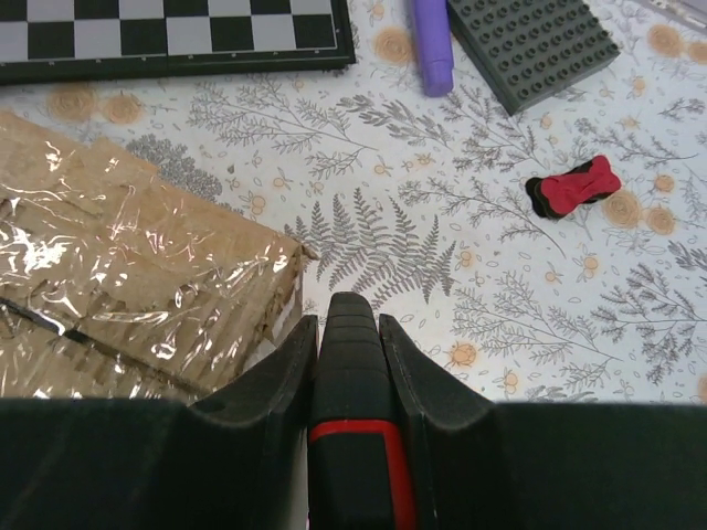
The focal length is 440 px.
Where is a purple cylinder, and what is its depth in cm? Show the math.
Position in the image: (431, 21)
Endpoints: (416, 49), (451, 45)
Size in the image = √((451 − 416)² + (49 − 45)²) = 35 px
Physical size ≈ 3.1 cm
Depth = focal length × physical size / size in the image = 440 × 3.1 / 35 = 39.0 cm
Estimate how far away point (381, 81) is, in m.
0.399
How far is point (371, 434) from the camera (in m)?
0.073
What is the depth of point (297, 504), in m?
0.092
